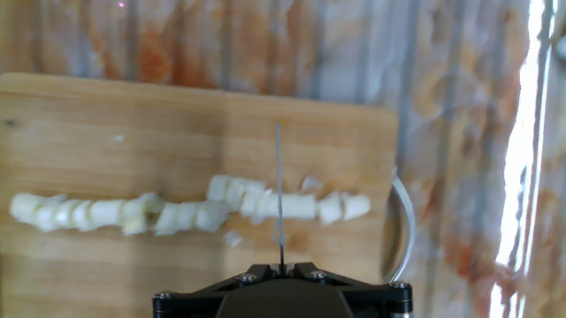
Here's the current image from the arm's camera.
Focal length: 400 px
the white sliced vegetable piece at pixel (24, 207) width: 0.9 inches
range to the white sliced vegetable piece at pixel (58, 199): 13.2 inches
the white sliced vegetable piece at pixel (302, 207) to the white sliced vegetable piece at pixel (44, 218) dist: 8.3 inches
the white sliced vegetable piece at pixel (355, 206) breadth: 0.9 inches
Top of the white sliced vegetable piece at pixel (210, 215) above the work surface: 1.4 inches
